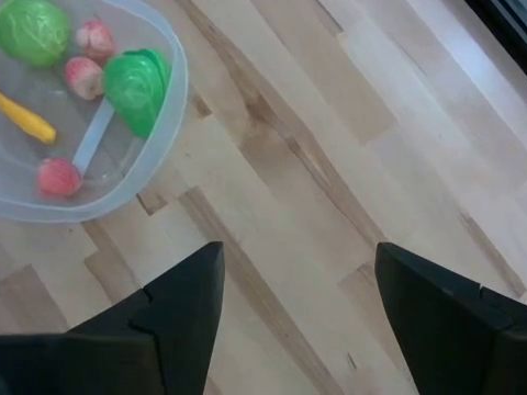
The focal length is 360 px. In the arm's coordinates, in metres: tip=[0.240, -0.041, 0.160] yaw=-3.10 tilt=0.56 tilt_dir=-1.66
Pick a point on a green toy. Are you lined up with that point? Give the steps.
Green toy: pixel (137, 71)
Spot straight below the gripper: (271, 266)
Gap right in the image ≈ -0.098 m
Gap up in the image ≈ 0.132 m
Image right, in the arm's axes = (cos(yaw), sin(yaw)) = (cos(-3.10), sin(-3.10)) = (-0.999, -0.042)
Image up, in the arm's axes = (-sin(yaw), cos(yaw)) = (0.042, -0.999)
Move = gap right × image right + gap up × image up = -0.098 × (-0.999, -0.042) + 0.132 × (0.042, -0.999) = (0.103, -0.128) m
Target = tip + move = (0.240, -0.041) + (0.103, -0.128) = (0.343, -0.169) m
Distance to move = √(0.103² + (-0.128)²) = 0.164 m
Lined up (within 0.02 m)? 0.164 ≥ 0.02, so no
